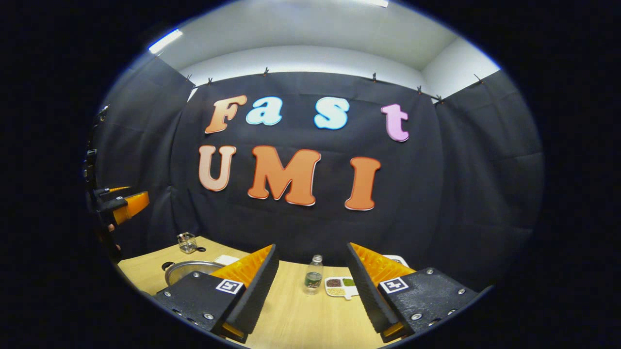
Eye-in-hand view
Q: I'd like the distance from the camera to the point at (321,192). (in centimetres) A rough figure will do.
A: 75 cm.
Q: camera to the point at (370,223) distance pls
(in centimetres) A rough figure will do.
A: 74 cm.
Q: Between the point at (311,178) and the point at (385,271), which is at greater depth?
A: The point at (311,178).
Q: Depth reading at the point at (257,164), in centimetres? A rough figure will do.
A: 77 cm.
